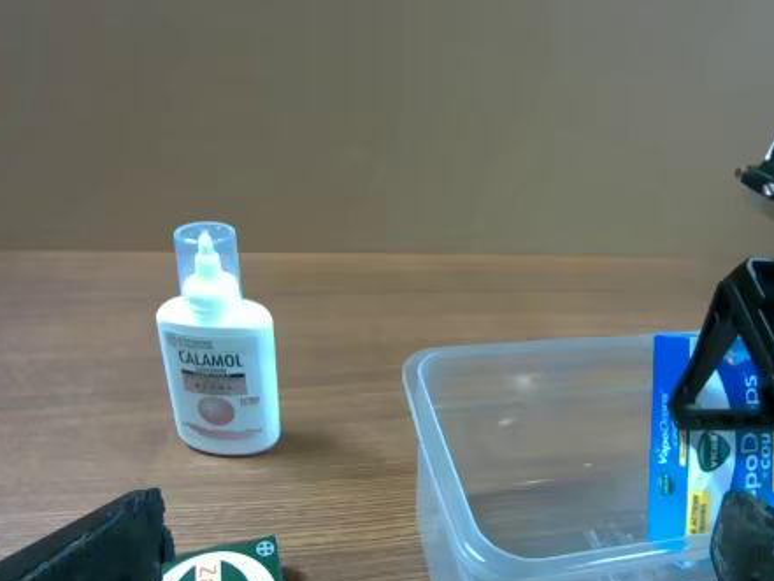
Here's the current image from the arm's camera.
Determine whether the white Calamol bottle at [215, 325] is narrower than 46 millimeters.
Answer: No
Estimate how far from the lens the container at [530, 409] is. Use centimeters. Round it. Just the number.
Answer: 33
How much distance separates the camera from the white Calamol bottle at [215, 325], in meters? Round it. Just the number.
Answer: 0.29
